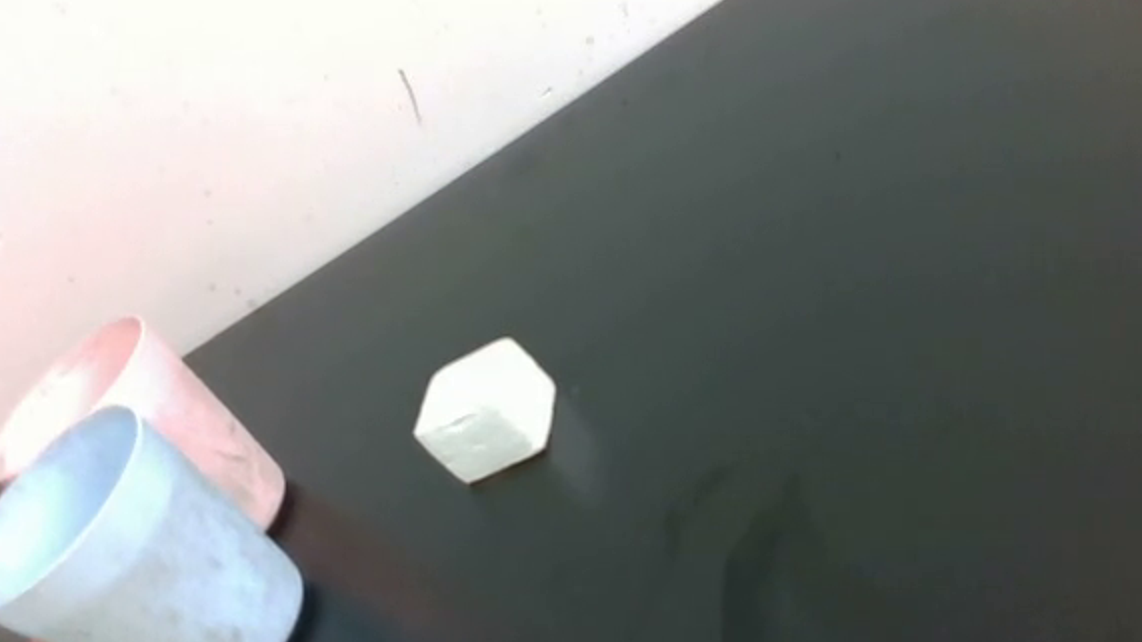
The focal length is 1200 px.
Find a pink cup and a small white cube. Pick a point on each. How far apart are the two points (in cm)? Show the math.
Pink cup: at (197, 423), depth ~ 44.4 cm
Small white cube: at (485, 417), depth ~ 38.7 cm
Difference across the image ~ 11.1 cm
Depth difference = 44.4 - 38.7 = 5.7 cm
Straight-line distance = sqrt(difference across the image**2 + depth difference**2) = sqrt(11.1**2 + 5.7**2) = 12.5 cm
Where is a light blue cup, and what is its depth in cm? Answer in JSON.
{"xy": [131, 567], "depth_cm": 35.9}
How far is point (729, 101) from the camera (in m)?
0.479
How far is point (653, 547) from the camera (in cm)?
33.6
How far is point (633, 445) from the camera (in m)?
0.372
